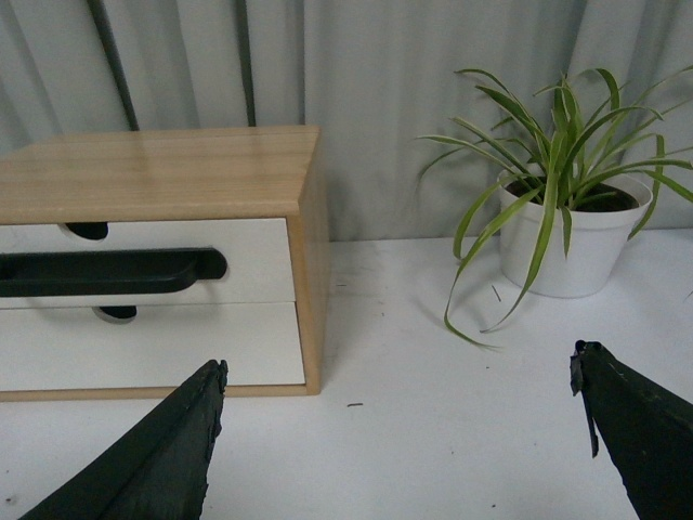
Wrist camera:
Point to any drawer, then give the depth in cm. If it isn't there, say "unknown". (255,252), 33.6 cm
Depth-wise, the spot at pixel (146,122) or the spot at pixel (455,229): which comes first? Measured from the camera, the closer of the spot at pixel (146,122) and the spot at pixel (455,229) is the spot at pixel (146,122).
The spot at pixel (272,438) — depth? The camera sees the spot at pixel (272,438) at a depth of 38.4 cm.
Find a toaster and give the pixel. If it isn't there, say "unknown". unknown
